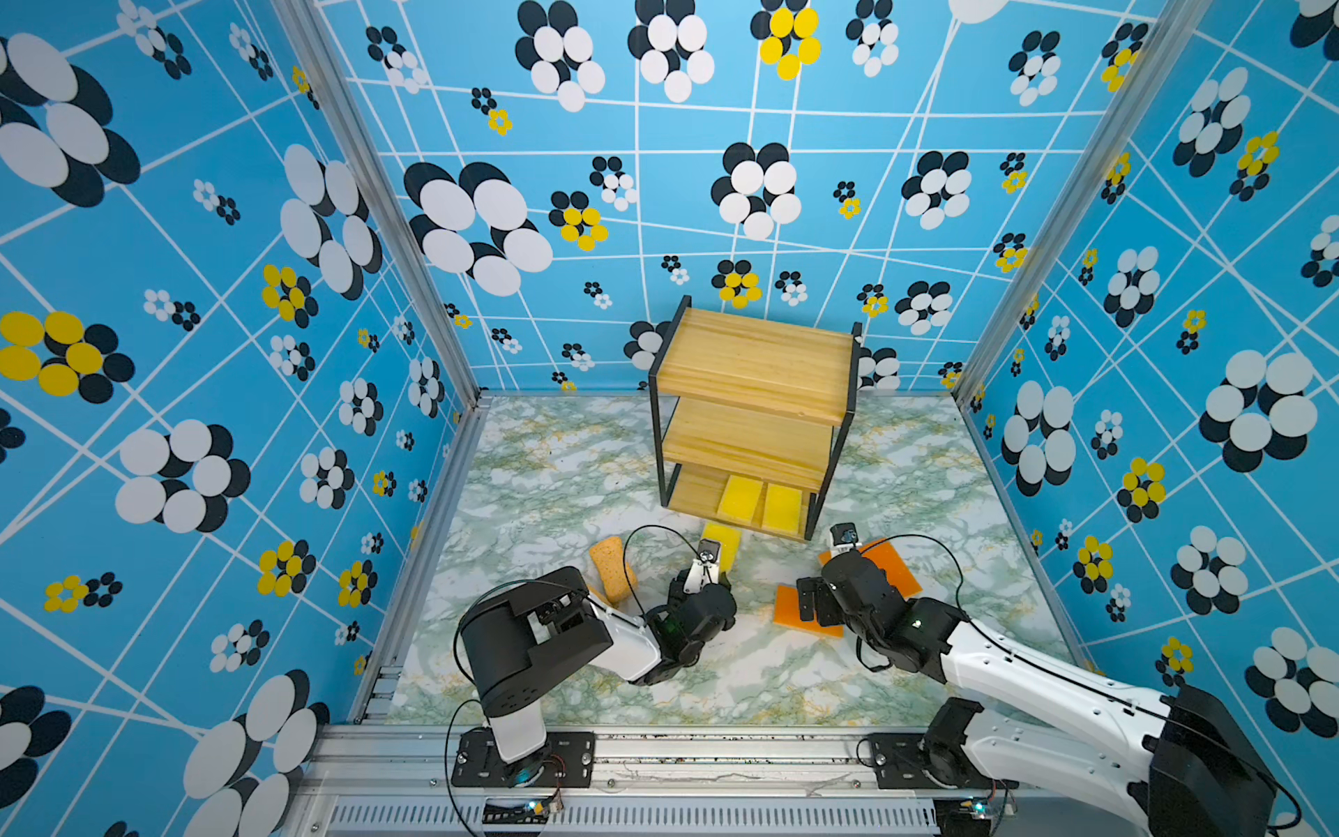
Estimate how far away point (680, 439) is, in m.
0.919
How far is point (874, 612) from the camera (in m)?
0.625
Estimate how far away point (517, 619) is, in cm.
49.8
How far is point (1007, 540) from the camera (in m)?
0.984
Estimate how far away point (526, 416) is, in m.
1.190
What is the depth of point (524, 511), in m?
1.029
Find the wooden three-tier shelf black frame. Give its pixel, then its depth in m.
(734, 395), 0.755 m
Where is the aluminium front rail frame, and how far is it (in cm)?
(652, 780), 73.9 cm
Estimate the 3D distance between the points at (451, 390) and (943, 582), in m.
1.117
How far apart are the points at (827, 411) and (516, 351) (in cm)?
75.6
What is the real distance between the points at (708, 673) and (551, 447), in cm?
57.7
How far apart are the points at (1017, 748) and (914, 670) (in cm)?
14.1
